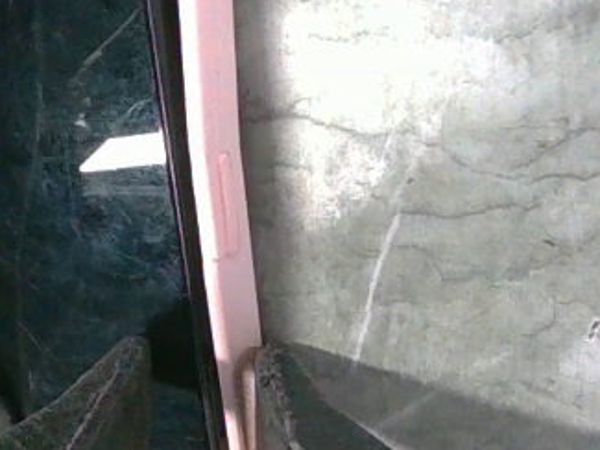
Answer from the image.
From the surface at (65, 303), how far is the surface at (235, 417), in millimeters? Estimated: 39 millimeters.
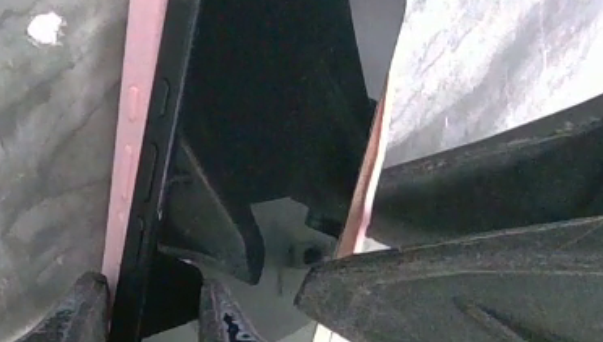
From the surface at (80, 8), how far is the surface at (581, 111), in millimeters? Estimated: 122 millimeters.
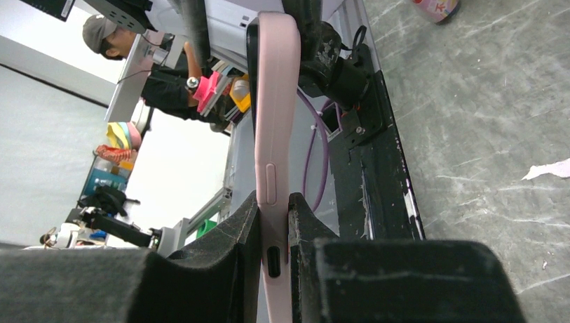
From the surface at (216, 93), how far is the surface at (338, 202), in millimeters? Estimated: 1051 millimeters.
